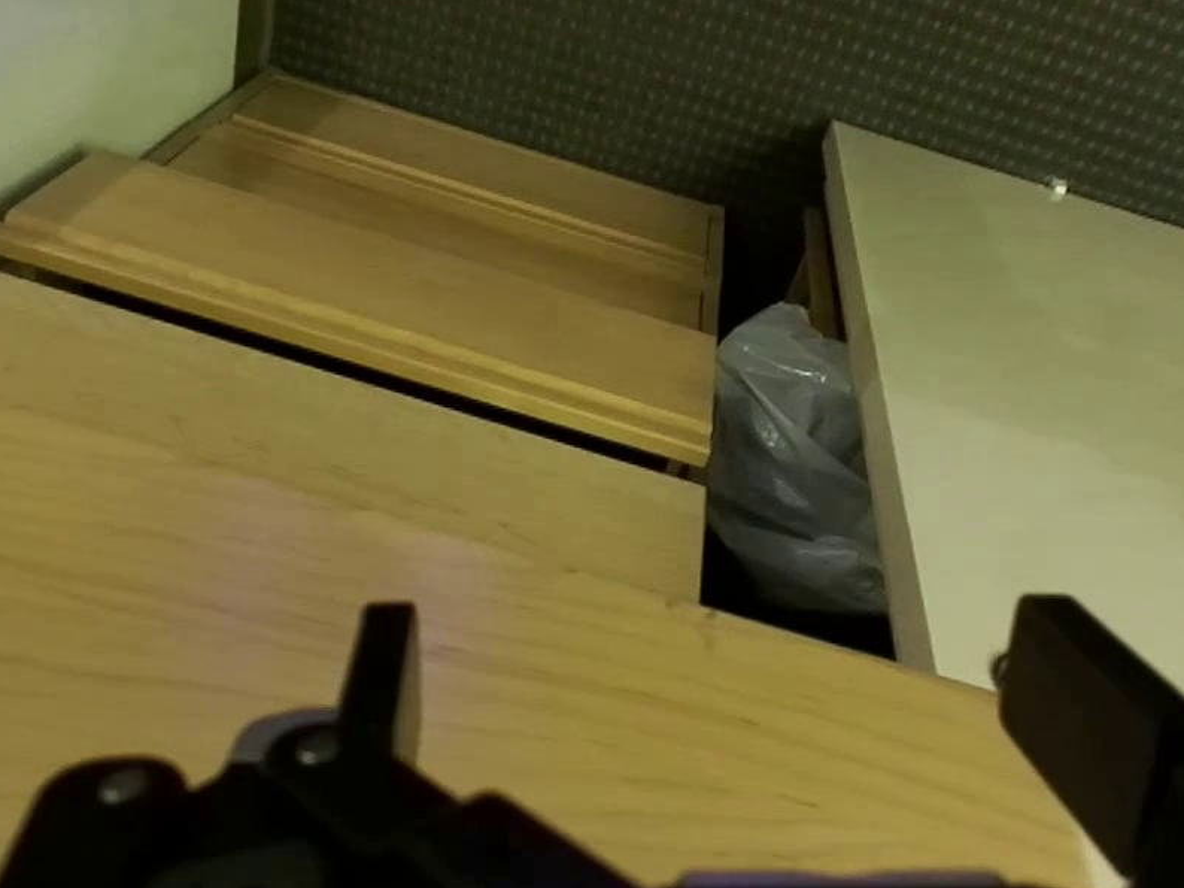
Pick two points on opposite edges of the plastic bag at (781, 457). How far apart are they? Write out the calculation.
Real size ≈ 29.5 cm
Opposite edges: (760, 314), (804, 608)
Size in pixels = √((804 - 760)² + (608 - 314)²) = 297 px
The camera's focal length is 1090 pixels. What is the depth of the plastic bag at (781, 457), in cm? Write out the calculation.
Distance = focal length · real size / size in pixels = 1090 · 29.5 / 297 = 108.3 cm
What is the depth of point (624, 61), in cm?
138.7
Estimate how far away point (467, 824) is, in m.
0.095
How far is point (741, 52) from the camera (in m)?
1.357
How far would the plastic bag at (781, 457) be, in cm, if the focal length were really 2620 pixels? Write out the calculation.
Distance = focal length · real size / size in pixels = 2620 · 29.5 / 297 = 260.2 cm
